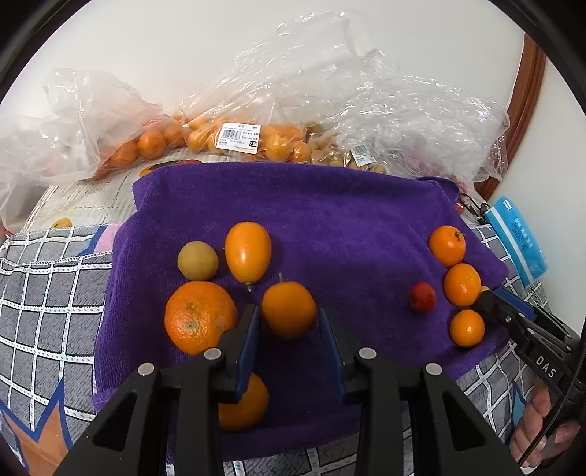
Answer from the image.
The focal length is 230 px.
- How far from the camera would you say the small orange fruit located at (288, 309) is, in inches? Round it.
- 4 in.
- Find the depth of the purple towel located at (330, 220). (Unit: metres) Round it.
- 0.21 m.
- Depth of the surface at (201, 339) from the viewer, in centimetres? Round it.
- 10 cm.
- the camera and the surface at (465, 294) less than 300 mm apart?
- Yes.
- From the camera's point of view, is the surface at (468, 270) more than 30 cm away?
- No.
